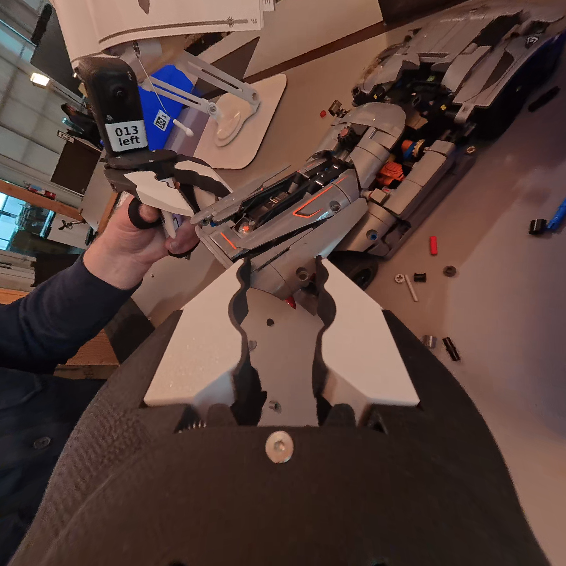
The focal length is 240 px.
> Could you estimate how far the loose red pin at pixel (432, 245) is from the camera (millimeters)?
About 190 millimeters
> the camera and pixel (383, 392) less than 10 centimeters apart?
Yes
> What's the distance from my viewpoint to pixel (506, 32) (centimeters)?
About 15.7 centimeters
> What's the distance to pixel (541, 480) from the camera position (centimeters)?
About 13.2 centimeters
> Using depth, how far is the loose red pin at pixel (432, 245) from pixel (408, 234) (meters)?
About 0.021 meters
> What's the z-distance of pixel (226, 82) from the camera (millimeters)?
About 357 millimeters
